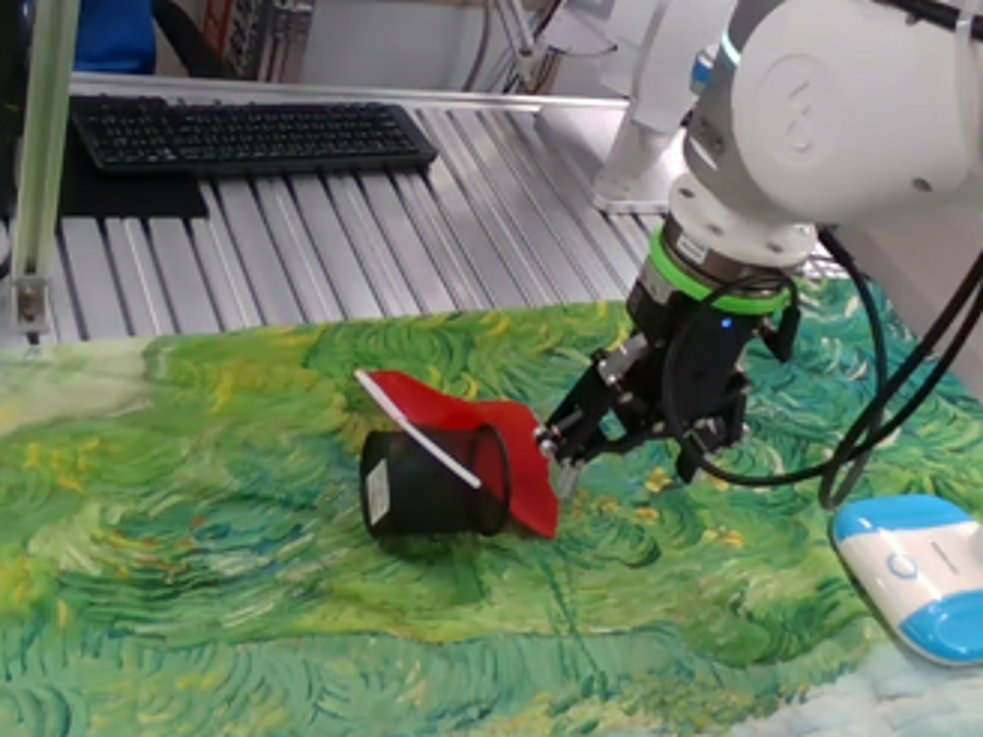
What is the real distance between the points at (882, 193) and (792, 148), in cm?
4.3
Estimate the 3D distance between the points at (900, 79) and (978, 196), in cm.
5.4
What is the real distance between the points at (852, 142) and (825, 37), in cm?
4.3
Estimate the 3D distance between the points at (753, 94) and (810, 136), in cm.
3.5
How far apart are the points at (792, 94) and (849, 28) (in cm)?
3.6
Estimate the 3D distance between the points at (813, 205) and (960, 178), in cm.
6.7
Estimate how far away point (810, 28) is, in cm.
54.6
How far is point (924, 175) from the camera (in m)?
0.522
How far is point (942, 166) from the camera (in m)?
0.515
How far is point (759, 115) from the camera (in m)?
0.571
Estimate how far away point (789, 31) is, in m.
0.554
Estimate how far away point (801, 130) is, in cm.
55.5
